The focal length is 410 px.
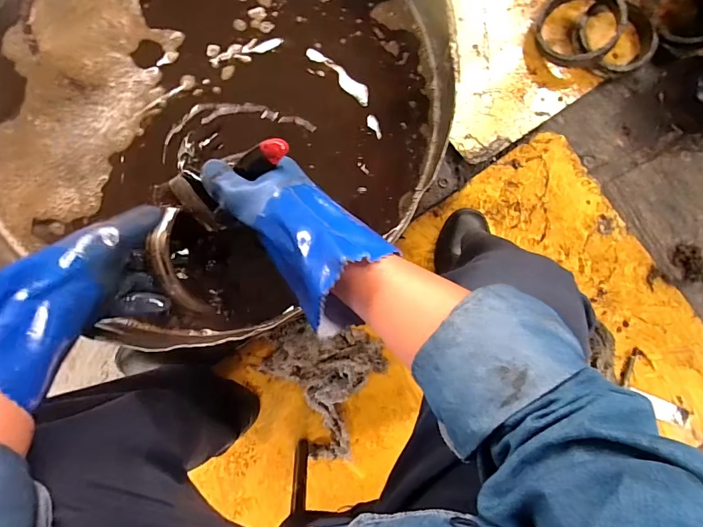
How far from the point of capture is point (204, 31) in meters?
0.478

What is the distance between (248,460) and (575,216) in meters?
0.742

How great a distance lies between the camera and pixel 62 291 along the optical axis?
0.345 meters

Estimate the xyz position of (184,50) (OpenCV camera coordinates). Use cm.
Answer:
(-19.5, -25.2, 48.0)

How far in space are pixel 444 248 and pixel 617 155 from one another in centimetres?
36.3

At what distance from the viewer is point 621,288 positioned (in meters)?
0.693

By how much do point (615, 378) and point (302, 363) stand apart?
535 mm

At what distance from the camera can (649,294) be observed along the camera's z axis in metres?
0.677

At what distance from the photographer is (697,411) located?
64.8cm

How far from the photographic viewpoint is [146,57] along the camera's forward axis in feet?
1.576

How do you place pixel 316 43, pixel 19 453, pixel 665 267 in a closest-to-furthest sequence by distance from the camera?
pixel 19 453
pixel 316 43
pixel 665 267

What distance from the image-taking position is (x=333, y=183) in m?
0.474

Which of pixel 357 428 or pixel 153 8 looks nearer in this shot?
pixel 153 8

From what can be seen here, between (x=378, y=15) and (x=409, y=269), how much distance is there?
34.2cm

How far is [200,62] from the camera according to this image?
0.479m

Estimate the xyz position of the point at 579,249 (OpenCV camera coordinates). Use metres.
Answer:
(0.414, -0.026, 0.715)

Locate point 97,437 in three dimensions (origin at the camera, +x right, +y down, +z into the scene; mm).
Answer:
(-224, 153, 385)

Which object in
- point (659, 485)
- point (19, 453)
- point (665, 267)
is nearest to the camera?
point (659, 485)

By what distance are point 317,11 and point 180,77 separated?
18.0cm

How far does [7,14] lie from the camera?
476 mm

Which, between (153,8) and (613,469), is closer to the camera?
(613,469)

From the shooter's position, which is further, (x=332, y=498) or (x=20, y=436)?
(x=332, y=498)

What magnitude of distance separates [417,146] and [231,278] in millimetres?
270
